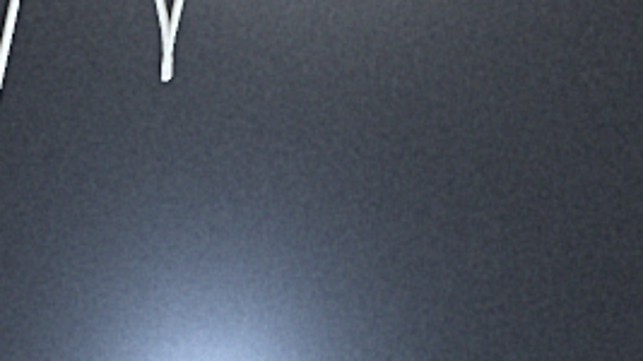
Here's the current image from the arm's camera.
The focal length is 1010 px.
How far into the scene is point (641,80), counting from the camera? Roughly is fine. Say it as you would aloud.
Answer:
four hundred twenty-five millimetres
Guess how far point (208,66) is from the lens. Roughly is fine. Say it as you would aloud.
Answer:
four hundred one millimetres
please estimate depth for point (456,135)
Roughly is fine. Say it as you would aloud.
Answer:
four hundred thirty millimetres
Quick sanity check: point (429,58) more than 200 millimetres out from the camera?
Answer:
yes
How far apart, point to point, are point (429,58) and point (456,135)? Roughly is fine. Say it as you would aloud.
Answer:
thirty-eight millimetres
